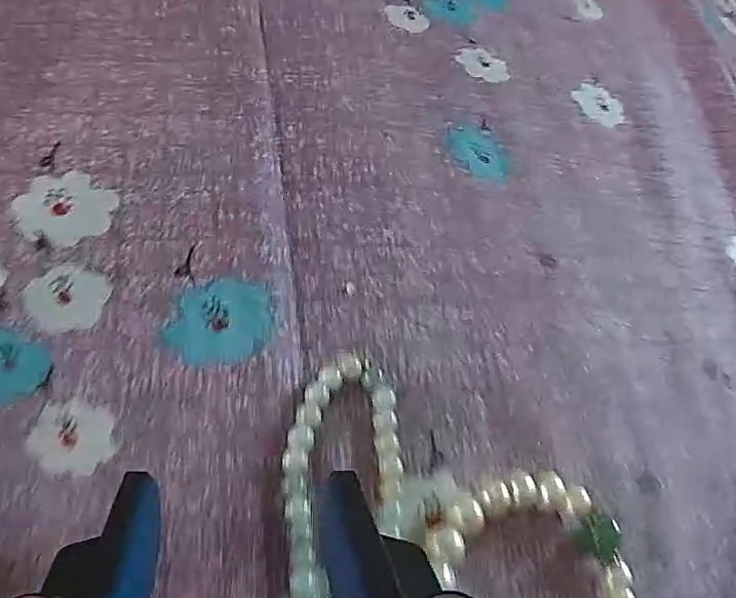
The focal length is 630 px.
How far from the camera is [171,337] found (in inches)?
5.74

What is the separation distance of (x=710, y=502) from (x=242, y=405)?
15.7 cm

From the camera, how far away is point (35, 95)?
160 millimetres

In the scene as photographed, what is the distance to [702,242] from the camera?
230 millimetres

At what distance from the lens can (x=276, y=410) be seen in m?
0.147

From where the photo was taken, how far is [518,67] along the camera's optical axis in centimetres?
23.3

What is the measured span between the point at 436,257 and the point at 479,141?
0.052 metres

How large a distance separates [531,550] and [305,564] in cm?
6.2

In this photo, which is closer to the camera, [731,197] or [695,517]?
[695,517]

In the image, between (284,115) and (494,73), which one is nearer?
(284,115)

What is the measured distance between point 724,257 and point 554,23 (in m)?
0.124

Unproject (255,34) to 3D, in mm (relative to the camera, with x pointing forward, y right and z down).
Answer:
(196, -35, -89)

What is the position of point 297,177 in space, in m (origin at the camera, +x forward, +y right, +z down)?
(0.176, -0.019, -0.034)

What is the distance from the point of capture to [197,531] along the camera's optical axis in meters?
0.130

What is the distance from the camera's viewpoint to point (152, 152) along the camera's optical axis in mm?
165

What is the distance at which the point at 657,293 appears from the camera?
0.683 ft

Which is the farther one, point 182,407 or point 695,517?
point 695,517

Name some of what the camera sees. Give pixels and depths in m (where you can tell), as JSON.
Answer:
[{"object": "pink flowered blanket", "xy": [350, 135], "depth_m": 0.189}, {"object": "small-bead strand", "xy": [299, 464]}, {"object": "large-bead bracelet", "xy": [535, 500]}]
